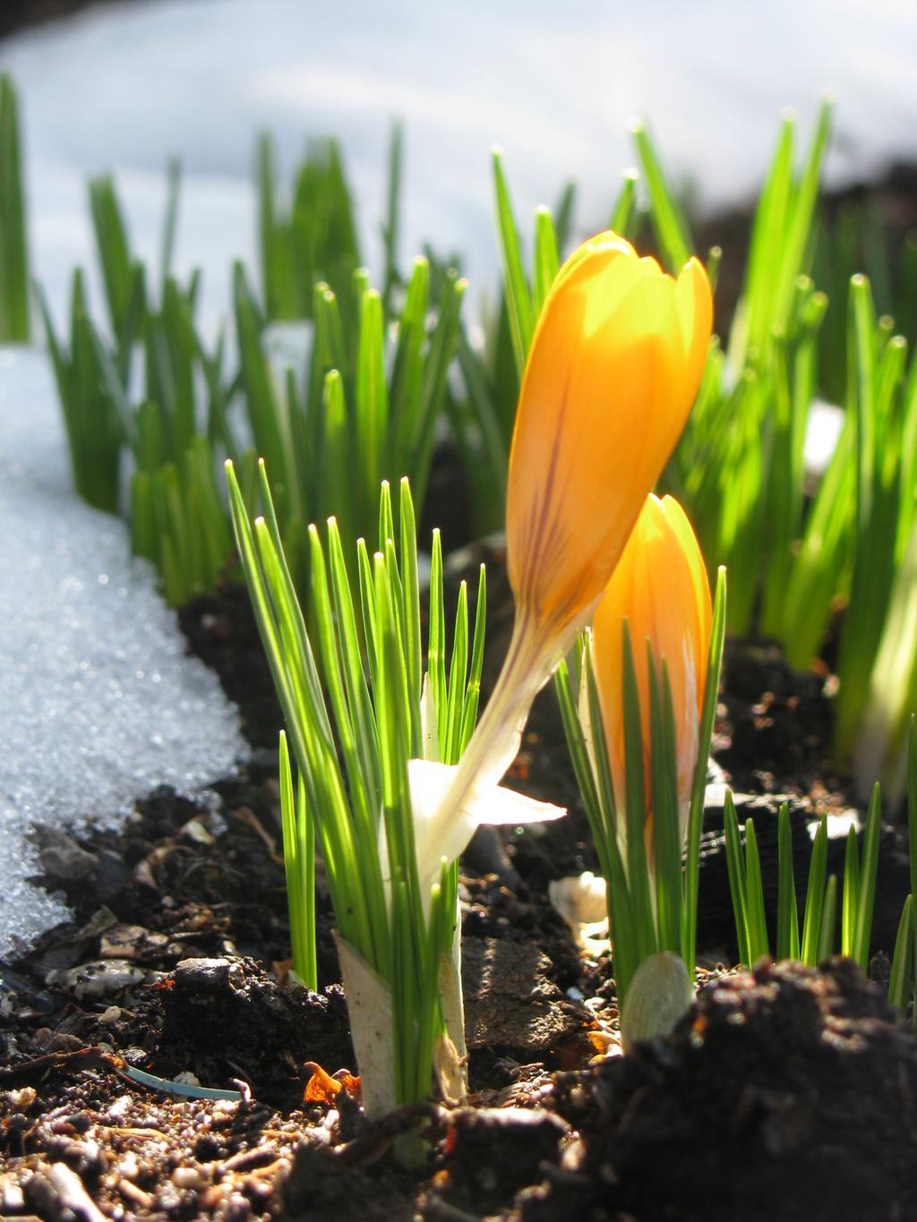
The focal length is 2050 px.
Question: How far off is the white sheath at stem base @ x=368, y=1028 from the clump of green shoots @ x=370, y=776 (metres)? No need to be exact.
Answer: Approximately 0.03 m.

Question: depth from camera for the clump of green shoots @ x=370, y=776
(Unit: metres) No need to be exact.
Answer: Approximately 0.26 m.

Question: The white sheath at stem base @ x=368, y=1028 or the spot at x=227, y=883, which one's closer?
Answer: The white sheath at stem base @ x=368, y=1028.

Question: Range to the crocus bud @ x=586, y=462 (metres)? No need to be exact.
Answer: Approximately 0.25 m.

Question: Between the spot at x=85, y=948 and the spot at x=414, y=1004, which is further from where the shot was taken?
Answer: The spot at x=85, y=948.

